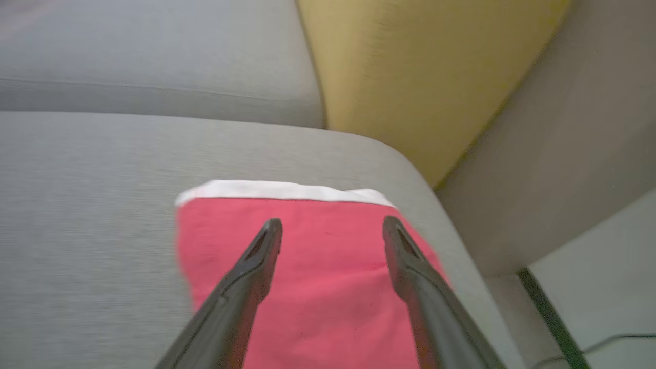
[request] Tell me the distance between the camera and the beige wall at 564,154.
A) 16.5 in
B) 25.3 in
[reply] A)
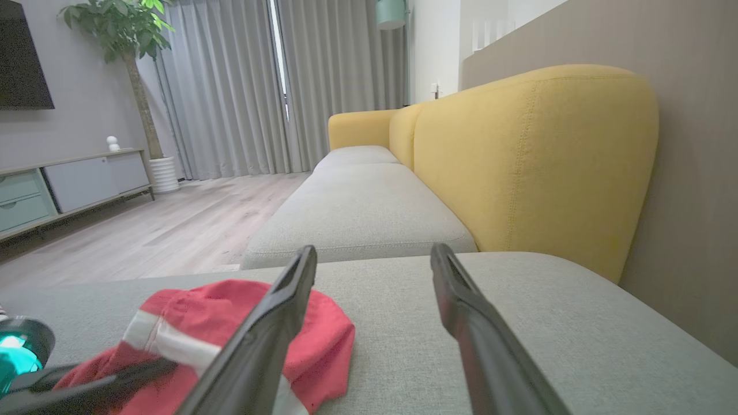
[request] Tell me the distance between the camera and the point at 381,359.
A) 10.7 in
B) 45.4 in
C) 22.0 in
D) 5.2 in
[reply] A)
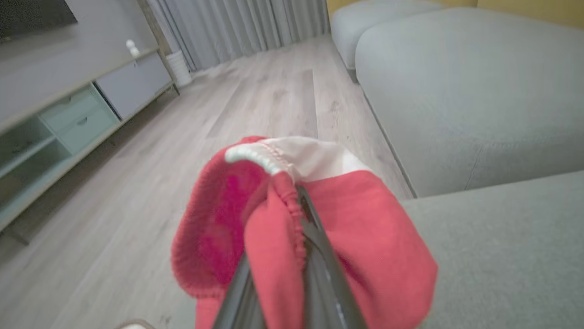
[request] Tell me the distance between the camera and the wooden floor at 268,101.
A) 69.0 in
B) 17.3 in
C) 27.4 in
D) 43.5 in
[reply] A)
